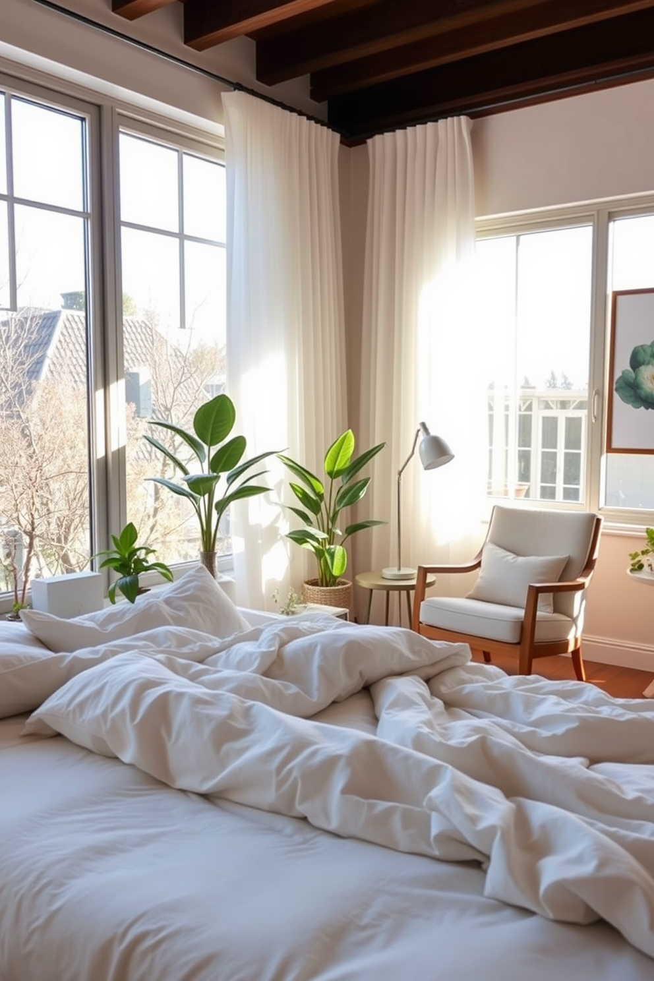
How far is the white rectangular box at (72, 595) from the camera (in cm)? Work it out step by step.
Endpoints: (31, 600), (104, 590)
True size ~ 28.1 cm
Apparent size = sqrt((104 - 31)**2 + (600 - 590)**2) = 74 px
Focal length ~ 870 px
Distance = focal length * true size / apparent size = 870 * 28.1 / 74 = 330.4 cm
